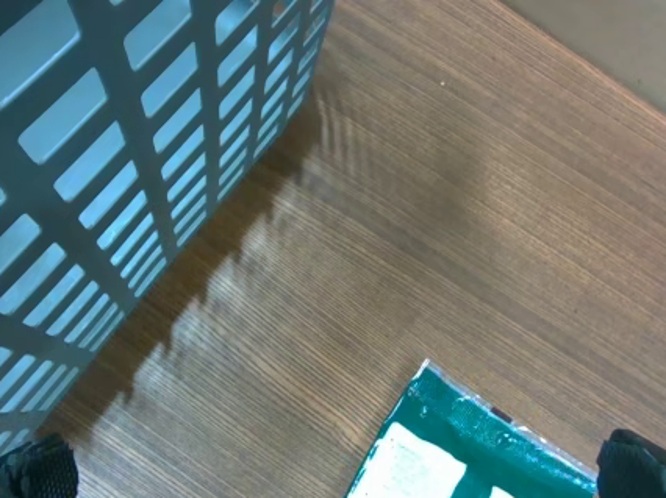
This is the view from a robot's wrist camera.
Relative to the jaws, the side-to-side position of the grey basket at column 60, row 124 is 7.1 cm left.
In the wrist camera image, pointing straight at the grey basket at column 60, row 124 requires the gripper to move up.
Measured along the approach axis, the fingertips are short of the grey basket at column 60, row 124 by 6.1 cm.
